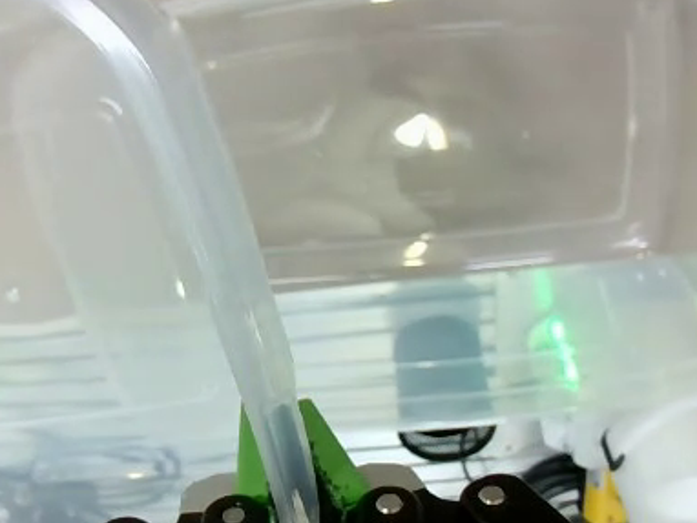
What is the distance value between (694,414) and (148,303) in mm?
360

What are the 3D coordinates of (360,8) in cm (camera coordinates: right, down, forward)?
(0.8, -12.6, 31.5)

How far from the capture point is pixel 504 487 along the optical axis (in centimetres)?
11.3

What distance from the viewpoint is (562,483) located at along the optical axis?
0.66m

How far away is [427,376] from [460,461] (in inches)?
6.49

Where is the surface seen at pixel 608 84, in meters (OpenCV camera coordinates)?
(0.141, -0.095, 0.330)

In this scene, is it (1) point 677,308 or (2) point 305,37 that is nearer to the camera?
(2) point 305,37

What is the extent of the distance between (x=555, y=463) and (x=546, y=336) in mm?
318

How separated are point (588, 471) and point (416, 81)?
475 millimetres

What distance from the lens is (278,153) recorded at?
0.35m

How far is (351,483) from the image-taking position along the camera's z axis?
0.12m

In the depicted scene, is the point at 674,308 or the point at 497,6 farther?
the point at 674,308

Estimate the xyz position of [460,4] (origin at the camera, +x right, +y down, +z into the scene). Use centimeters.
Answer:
(5.8, -12.8, 31.2)

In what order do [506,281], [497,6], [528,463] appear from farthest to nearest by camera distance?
1. [528,463]
2. [506,281]
3. [497,6]

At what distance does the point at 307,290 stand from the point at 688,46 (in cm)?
26.3

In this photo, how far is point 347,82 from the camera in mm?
334

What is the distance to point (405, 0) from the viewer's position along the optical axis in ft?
1.02

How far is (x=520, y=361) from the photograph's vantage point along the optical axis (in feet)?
1.38

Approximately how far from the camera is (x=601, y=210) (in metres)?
0.37

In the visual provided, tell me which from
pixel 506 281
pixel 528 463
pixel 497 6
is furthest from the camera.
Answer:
pixel 528 463

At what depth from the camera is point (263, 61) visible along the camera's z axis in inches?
12.95

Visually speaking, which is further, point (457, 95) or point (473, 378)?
point (473, 378)
